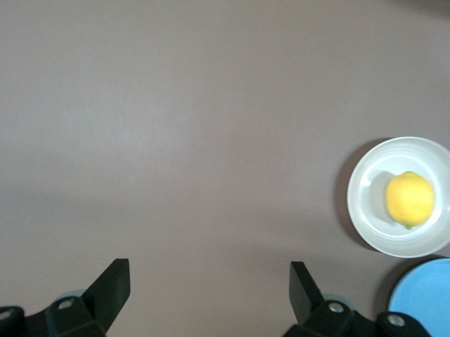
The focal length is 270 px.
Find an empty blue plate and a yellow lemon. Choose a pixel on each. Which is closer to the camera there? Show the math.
Empty blue plate: pixel (425, 298), depth ≈ 45.7 cm
Yellow lemon: pixel (409, 199), depth ≈ 40.4 cm
Depths: 40.4 < 45.7
Closer: yellow lemon
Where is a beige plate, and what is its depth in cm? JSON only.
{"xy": [361, 210], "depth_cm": 45.3}
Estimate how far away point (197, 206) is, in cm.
45.8
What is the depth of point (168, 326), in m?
0.459
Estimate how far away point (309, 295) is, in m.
0.116
